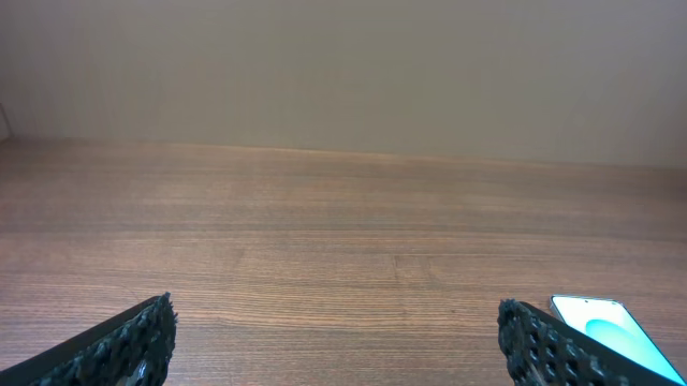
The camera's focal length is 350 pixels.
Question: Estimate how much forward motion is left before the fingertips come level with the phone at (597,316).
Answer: 16.5cm from the fingertips.

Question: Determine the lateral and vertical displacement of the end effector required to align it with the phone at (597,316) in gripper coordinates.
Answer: The gripper should go 23.3cm right and 16.8cm down.

